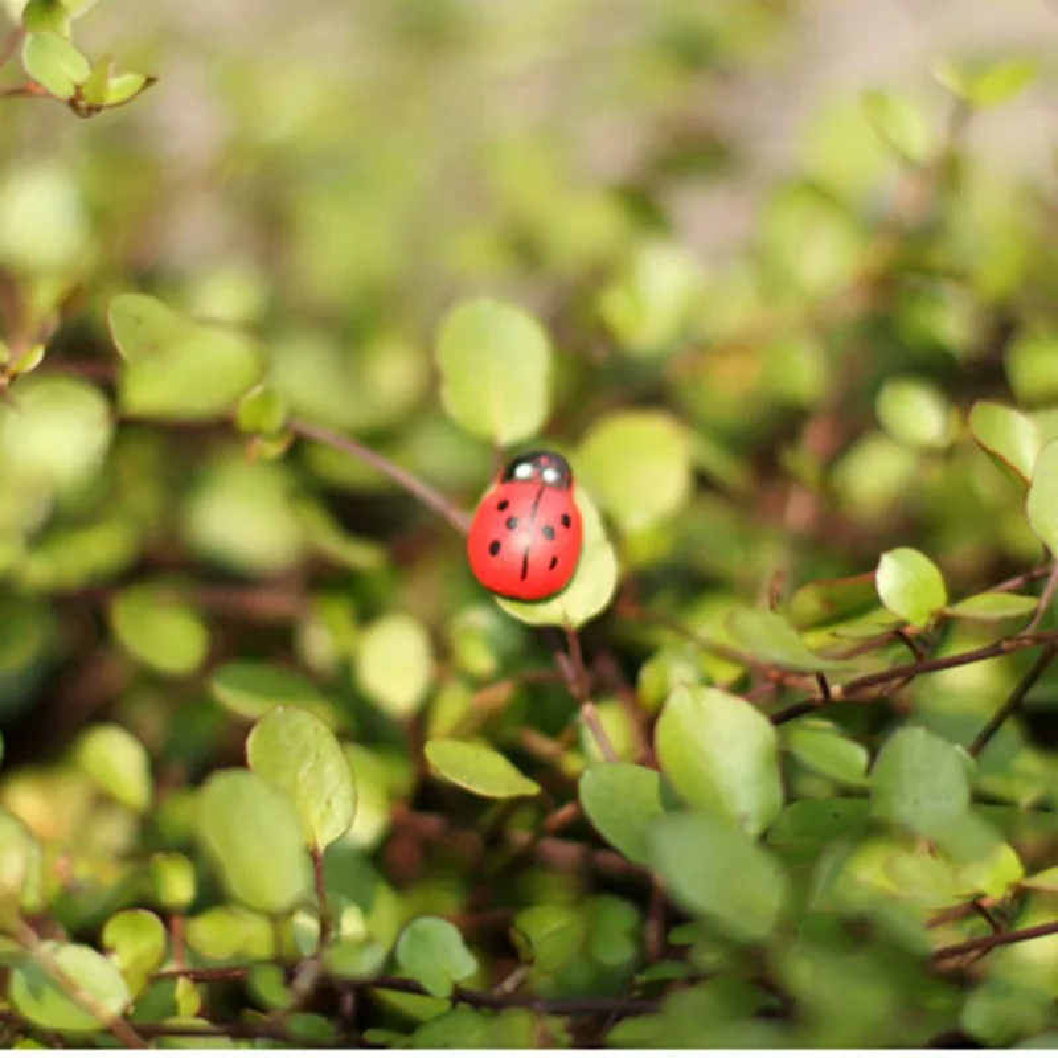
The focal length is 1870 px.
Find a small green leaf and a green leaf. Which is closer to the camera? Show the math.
Small green leaf: at (721, 755), depth ≈ 14.0 cm
Green leaf: at (179, 363), depth ≈ 16.7 cm
Compare the depths: 14.0 < 16.7
Closer: small green leaf
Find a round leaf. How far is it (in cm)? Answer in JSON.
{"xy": [495, 370], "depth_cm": 17.0}
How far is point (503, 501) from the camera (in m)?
0.167
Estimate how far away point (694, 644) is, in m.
0.177
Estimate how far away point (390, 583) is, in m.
0.207
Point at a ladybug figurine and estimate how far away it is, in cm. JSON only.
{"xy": [528, 529], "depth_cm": 16.0}
